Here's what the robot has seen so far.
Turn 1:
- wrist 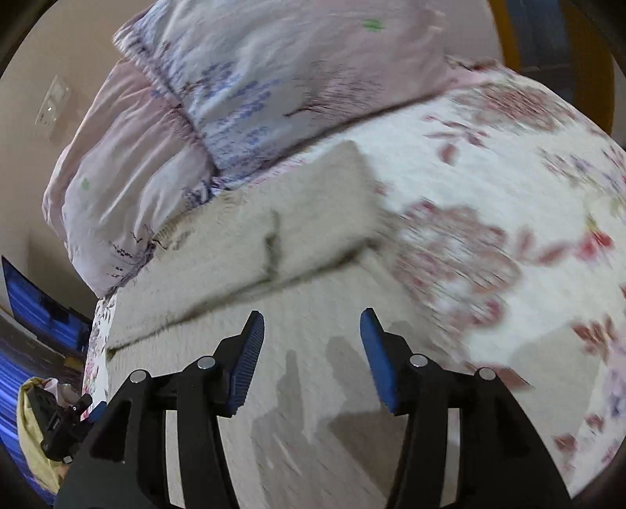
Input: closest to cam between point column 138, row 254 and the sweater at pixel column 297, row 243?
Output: The sweater at pixel column 297, row 243
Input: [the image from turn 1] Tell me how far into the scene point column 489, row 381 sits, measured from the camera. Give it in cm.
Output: 5.7 cm
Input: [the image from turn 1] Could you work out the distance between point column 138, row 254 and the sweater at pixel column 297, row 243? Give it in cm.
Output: 38.7 cm
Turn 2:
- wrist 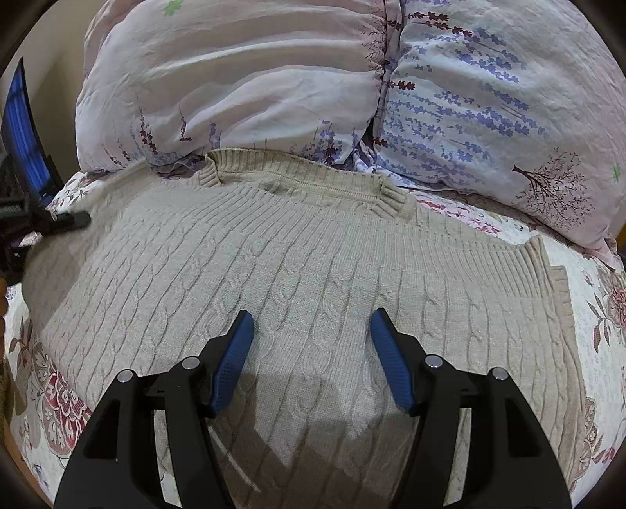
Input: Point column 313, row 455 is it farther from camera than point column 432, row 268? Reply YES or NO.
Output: NO
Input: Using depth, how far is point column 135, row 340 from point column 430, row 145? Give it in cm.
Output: 26.9 cm
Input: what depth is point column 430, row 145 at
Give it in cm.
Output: 19.1 cm
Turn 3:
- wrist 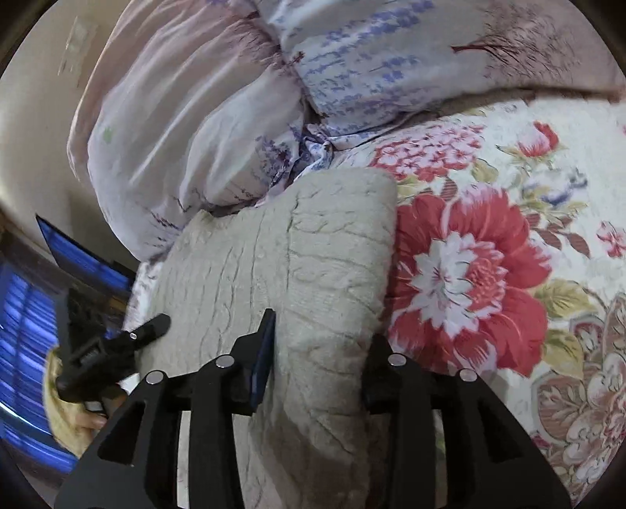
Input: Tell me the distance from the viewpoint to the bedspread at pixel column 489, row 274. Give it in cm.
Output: 9.9 cm
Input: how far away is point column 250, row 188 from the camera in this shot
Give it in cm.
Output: 24.9 cm
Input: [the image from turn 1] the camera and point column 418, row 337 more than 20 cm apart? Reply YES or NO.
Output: NO
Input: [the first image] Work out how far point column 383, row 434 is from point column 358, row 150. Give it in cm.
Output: 24.9 cm
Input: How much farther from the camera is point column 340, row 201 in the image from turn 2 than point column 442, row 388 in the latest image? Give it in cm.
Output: 13.5 cm
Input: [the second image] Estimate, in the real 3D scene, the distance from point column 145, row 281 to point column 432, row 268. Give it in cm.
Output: 17.7 cm
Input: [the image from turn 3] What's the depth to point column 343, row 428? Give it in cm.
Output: 7.3 cm
